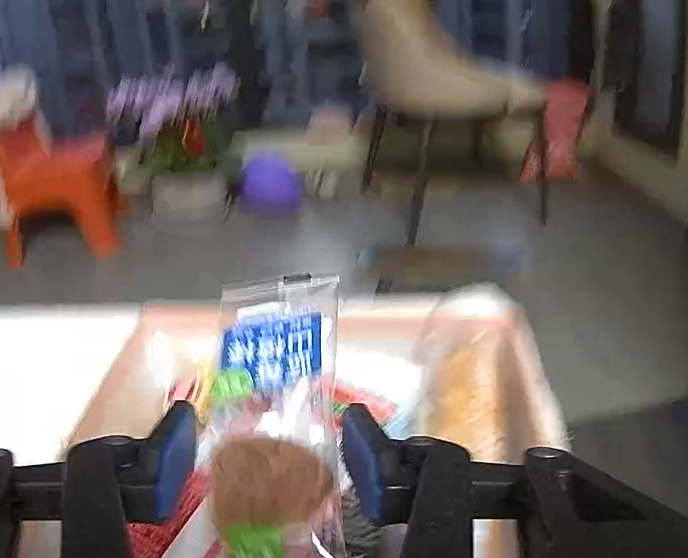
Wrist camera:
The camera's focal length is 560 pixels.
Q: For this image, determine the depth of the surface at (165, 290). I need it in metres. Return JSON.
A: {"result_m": 1.489}
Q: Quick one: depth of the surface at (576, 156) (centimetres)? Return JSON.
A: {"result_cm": 208.6}
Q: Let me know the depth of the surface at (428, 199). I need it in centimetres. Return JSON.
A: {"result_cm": 193.8}
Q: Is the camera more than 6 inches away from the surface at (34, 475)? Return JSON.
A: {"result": false}
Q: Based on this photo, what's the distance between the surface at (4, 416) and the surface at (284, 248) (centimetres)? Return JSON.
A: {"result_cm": 137.4}
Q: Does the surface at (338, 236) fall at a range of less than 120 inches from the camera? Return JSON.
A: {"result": true}
